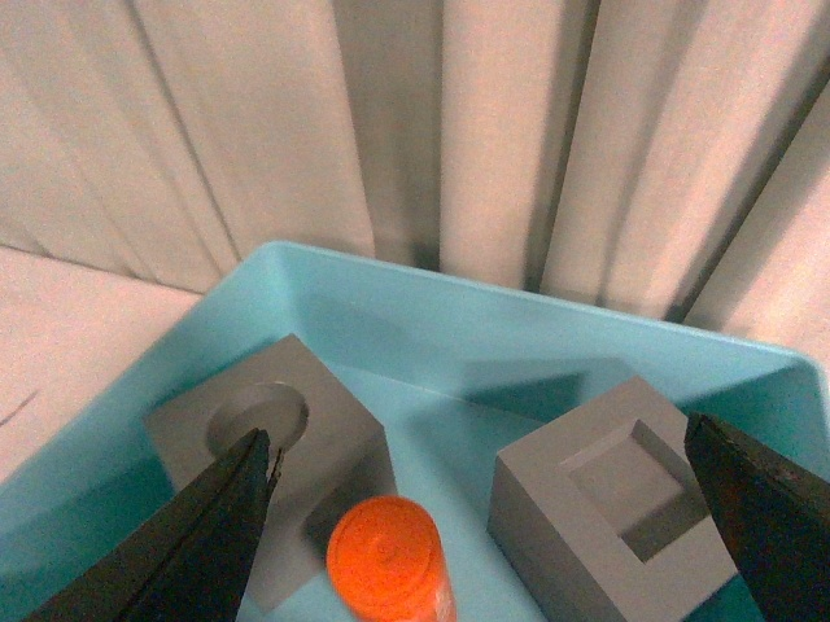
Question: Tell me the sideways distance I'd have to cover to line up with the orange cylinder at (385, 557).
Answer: Left by 2.0 cm

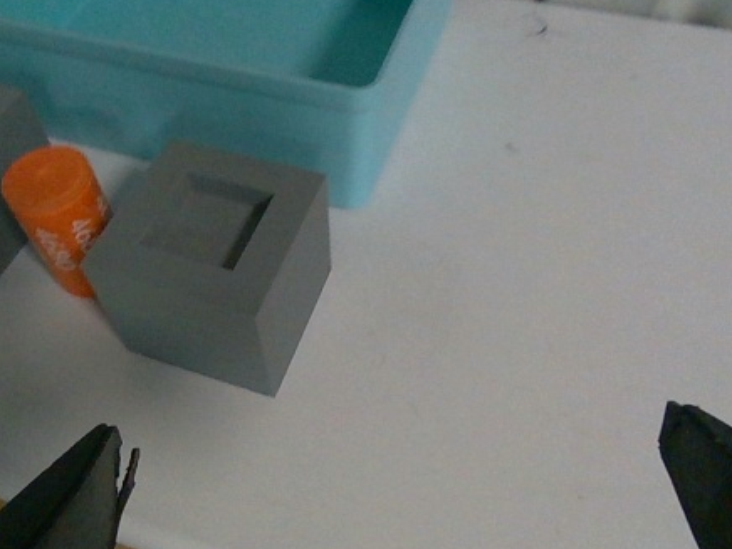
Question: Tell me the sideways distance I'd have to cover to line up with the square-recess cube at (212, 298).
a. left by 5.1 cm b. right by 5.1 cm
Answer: a.

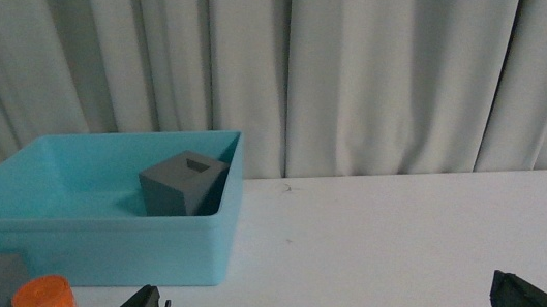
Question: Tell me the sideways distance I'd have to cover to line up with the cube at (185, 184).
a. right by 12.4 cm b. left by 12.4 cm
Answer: b.

